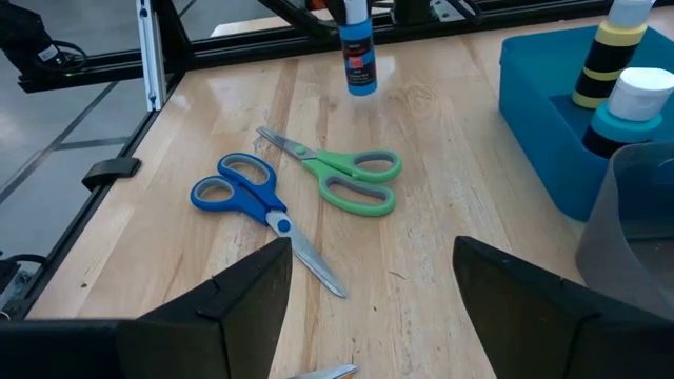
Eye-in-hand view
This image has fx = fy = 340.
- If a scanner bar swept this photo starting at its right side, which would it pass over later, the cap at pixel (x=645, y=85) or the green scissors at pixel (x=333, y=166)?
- The green scissors
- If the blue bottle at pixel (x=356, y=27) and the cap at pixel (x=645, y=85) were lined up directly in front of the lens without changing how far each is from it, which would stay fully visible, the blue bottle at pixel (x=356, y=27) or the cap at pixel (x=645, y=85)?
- The cap
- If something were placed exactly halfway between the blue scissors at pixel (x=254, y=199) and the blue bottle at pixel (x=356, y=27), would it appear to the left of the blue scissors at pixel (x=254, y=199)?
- No
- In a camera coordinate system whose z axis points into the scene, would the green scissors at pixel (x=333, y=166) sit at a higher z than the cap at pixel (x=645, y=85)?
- Yes
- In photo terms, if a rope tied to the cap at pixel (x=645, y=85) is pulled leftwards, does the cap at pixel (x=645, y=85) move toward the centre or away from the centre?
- Toward the centre
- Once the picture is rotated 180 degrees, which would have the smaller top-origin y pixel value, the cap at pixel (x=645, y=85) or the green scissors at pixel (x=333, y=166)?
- The green scissors
